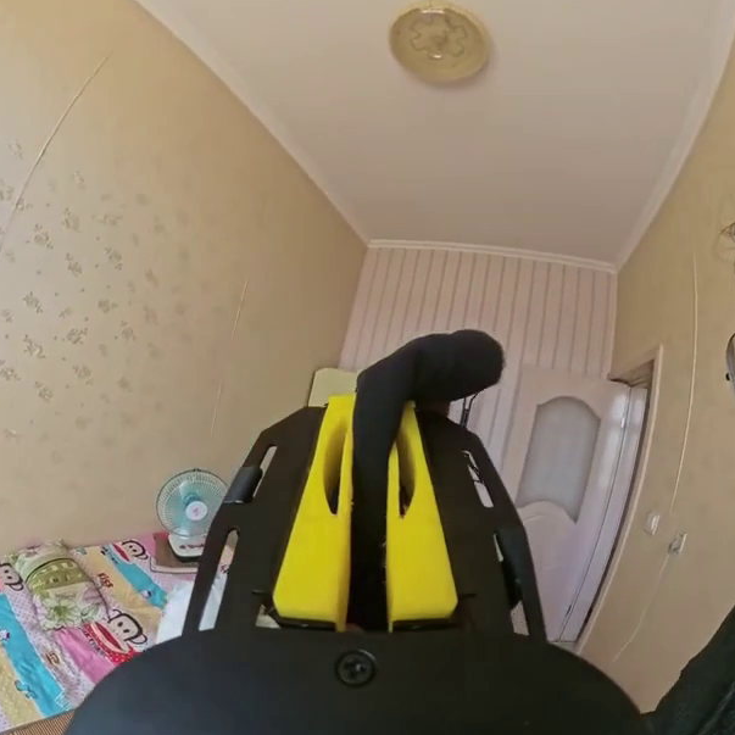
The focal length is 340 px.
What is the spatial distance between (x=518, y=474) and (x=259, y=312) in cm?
190.6

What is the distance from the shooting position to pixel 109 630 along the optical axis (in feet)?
2.147

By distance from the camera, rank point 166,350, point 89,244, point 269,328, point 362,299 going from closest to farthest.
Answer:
point 89,244 < point 166,350 < point 269,328 < point 362,299

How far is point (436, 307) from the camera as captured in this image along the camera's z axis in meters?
2.453

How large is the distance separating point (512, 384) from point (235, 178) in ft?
6.729

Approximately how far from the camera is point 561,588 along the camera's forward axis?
1788 millimetres

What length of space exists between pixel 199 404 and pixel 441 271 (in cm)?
190.2

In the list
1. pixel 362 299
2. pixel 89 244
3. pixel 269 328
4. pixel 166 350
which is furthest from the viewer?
pixel 362 299

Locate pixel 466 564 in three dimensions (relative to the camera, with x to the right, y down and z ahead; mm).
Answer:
(21, 41, 63)

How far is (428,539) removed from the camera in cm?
6.9

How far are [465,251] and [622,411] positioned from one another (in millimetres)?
1626

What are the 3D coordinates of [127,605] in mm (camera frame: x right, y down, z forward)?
(-815, 769, 800)

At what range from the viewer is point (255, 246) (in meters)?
1.664

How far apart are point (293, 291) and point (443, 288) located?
1110 mm

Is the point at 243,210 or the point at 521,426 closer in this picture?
the point at 243,210

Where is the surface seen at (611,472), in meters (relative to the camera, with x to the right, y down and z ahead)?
(1.654, 0.672, 1.903)

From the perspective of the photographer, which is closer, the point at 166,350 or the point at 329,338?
the point at 166,350

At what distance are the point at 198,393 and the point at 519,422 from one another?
76.91 inches

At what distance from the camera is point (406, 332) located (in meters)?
2.479

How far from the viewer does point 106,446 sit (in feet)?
3.547

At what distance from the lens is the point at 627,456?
187.5 cm

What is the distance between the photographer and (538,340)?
7.310ft

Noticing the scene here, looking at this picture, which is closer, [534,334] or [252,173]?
[252,173]
